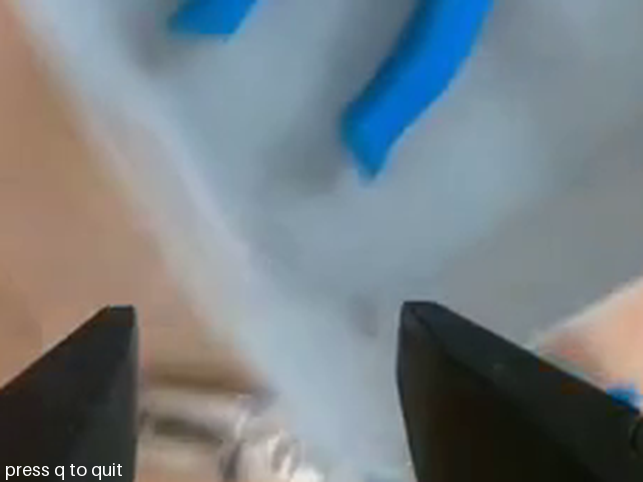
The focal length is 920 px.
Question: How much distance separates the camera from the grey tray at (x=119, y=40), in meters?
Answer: 0.223

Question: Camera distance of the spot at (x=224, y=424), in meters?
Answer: 0.253

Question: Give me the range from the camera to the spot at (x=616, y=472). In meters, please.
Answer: 0.069

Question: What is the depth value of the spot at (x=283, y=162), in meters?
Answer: 0.236

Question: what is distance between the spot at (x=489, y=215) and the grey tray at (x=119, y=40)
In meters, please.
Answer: 0.107

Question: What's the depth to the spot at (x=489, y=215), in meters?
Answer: 0.248

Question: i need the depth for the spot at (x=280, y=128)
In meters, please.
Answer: 0.233

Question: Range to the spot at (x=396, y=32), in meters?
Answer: 0.233

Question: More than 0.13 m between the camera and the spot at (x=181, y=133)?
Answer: Yes.

